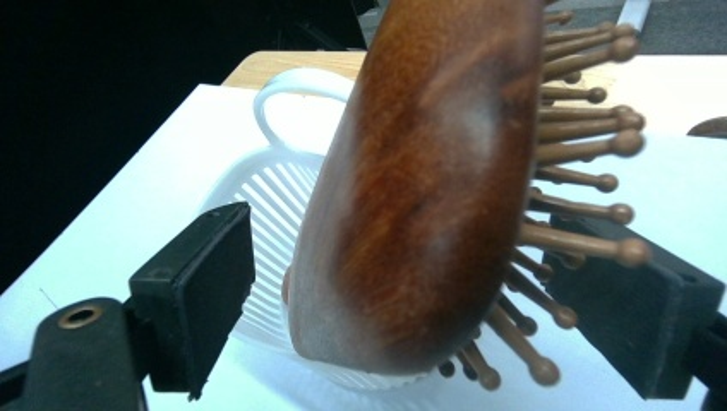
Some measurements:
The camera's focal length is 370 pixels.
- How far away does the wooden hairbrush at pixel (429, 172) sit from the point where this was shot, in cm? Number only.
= 3.7
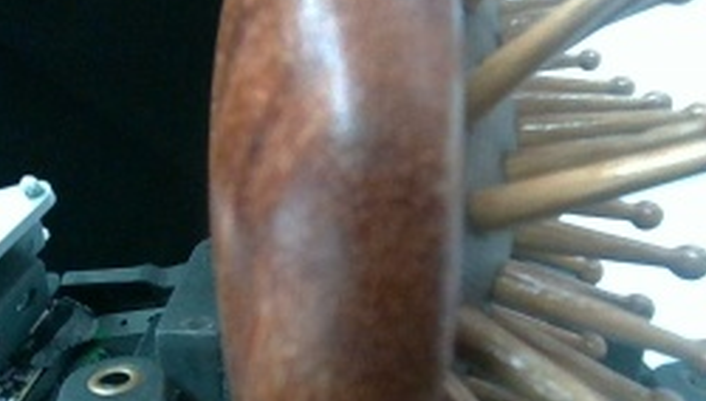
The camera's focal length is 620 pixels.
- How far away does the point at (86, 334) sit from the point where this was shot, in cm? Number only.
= 21.1
